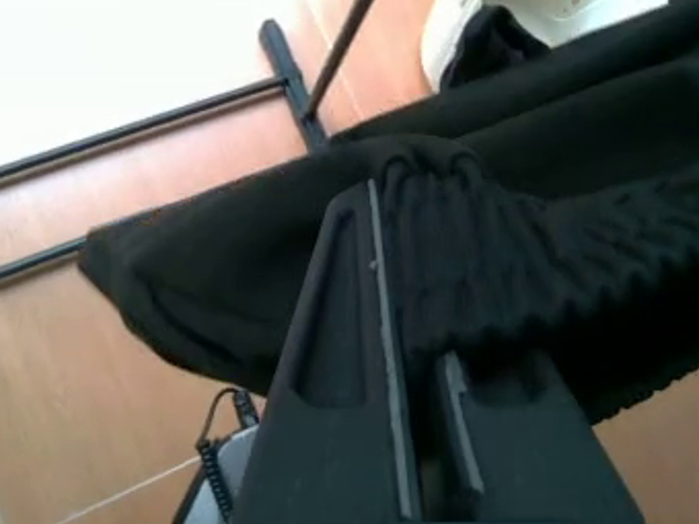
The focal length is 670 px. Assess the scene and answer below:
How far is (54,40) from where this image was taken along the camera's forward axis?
1201mm

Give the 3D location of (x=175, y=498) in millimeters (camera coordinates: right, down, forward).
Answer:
(-290, 393, 1126)

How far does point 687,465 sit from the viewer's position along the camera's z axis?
133.7 centimetres

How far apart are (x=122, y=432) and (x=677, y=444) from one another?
105.5 centimetres

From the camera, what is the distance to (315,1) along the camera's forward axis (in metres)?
1.34

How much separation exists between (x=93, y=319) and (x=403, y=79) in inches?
29.89

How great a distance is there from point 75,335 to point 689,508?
3.925 ft

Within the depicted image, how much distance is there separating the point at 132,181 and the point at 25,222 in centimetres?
19.1

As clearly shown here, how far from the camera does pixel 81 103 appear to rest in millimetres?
1191

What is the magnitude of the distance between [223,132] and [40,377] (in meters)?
0.53

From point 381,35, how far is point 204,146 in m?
0.45

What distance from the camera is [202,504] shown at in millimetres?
877

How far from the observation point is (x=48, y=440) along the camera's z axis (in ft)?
3.59

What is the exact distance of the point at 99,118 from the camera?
119.4 cm

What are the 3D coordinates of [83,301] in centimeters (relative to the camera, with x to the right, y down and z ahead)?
(-45.4, 6.6, 113.9)

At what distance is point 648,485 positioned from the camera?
4.298 ft

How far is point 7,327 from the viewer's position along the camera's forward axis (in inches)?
43.51

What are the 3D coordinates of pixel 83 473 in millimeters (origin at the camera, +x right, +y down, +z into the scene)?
(-434, 345, 1098)
